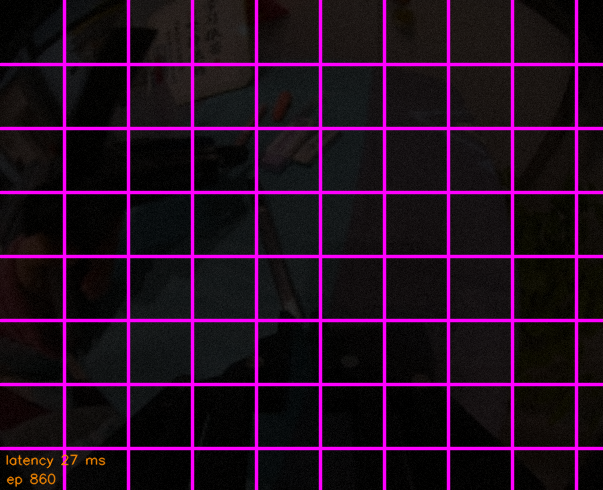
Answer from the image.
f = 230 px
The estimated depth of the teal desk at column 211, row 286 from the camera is 151 millimetres.
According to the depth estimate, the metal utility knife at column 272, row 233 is 163 millimetres from the camera.
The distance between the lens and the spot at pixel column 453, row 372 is 105 millimetres.
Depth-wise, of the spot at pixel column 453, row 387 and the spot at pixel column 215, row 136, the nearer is the spot at pixel column 453, row 387.
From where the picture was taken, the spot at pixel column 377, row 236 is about 154 millimetres away.
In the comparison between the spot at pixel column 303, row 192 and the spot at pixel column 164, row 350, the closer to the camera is the spot at pixel column 164, row 350.
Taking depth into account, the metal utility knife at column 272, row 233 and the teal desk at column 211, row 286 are 57 millimetres apart.
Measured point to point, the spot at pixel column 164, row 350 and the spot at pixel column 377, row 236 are 170 millimetres apart.
